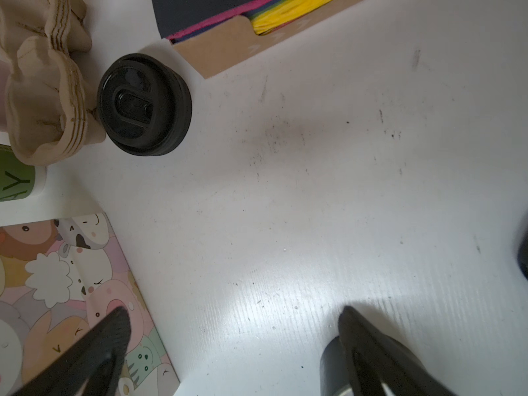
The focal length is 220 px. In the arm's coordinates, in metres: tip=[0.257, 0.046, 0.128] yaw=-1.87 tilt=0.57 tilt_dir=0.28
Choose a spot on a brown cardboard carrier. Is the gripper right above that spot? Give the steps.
Brown cardboard carrier: pixel (227, 44)
Spot straight below the gripper: (273, 250)
Gap right in the picture ≈ -0.032 m
Gap up in the picture ≈ 0.165 m
Picture right, in the arm's axes = (cos(yaw), sin(yaw)) = (cos(-1.87), sin(-1.87)) = (-0.295, -0.956)
Picture up, in the arm's axes = (-sin(yaw), cos(yaw)) = (0.956, -0.295)
Move = gap right * picture right + gap up * picture up = -0.032 * (-0.295, -0.956) + 0.165 * (0.956, -0.295) = (0.167, -0.018) m
Goal = tip + move = (0.257, 0.046) + (0.167, -0.018) = (0.424, 0.028) m
Distance to move = sqrt(0.167^2 + (-0.018)^2) = 0.168 m
Lined up (within 0.02 m)? 0.168 >= 0.02, so no
